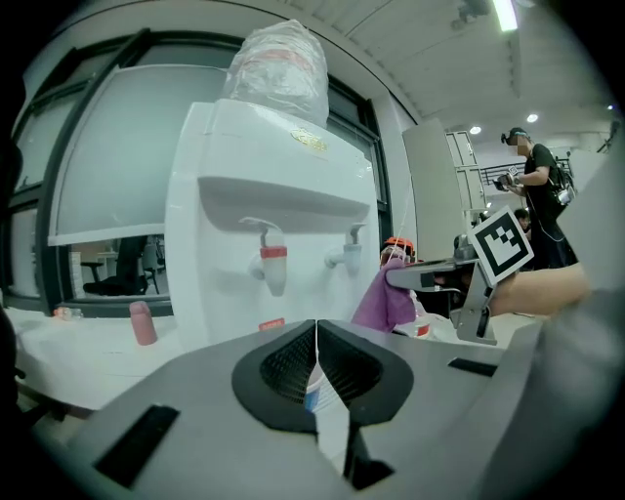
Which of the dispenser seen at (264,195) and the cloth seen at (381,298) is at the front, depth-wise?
The dispenser.

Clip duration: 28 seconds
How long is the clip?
28 seconds

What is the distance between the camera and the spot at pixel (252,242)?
16.2 cm.

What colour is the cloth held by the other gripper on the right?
The cloth is purple.

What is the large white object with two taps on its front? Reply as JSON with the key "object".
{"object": "water dispenser"}

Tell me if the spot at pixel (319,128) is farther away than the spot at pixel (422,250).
No.

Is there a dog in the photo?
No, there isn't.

